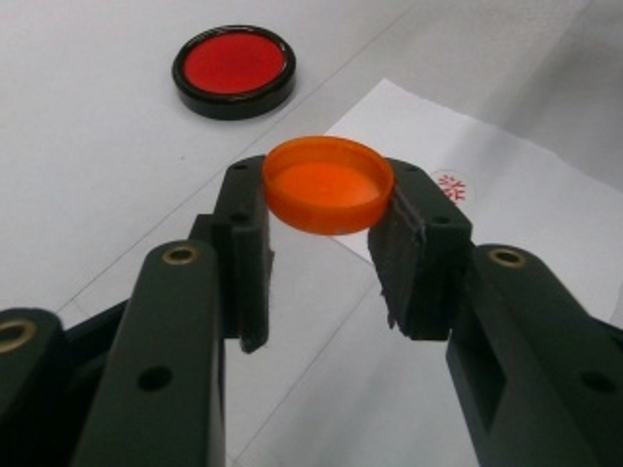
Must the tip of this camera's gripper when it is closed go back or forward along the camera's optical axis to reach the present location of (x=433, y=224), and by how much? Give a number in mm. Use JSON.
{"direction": "back", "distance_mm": 30}

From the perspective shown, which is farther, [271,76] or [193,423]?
[271,76]

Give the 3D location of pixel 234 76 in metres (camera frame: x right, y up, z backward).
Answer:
(-0.042, 0.085, -0.227)

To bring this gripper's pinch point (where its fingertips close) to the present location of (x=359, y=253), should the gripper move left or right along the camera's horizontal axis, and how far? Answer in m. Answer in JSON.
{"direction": "right", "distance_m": 0.021}

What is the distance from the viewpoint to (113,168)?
0.678ft

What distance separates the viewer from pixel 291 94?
238mm

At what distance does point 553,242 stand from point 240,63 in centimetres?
18.1

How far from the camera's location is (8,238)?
184 millimetres

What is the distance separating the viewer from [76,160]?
0.209m

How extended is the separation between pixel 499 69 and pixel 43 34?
0.288m

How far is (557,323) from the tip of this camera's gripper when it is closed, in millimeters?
61

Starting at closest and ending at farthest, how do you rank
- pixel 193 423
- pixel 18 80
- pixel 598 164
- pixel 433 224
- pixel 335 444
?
pixel 193 423 < pixel 433 224 < pixel 335 444 < pixel 598 164 < pixel 18 80

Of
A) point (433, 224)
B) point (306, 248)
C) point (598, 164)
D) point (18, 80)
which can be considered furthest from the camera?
point (18, 80)

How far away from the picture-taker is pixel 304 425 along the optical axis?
5.74 inches

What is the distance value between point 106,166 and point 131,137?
0.072 feet

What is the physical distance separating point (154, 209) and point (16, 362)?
15.0 centimetres

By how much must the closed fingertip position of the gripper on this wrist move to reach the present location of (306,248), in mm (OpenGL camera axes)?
(-2, -11, -77)

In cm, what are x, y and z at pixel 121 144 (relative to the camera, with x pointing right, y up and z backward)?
(-9.9, 4.6, -21.5)

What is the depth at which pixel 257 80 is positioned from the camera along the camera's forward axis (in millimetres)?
225

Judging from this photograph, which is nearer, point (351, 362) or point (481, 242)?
point (351, 362)

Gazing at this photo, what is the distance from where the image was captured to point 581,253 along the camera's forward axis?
7.28 inches

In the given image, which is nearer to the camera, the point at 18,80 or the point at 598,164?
the point at 598,164

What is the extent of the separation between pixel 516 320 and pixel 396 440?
10.1 centimetres

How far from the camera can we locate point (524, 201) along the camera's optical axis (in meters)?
0.200

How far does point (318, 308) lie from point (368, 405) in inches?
1.60

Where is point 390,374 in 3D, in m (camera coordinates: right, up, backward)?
(0.029, -0.052, -0.156)

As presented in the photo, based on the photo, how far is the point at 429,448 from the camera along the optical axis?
0.470 feet
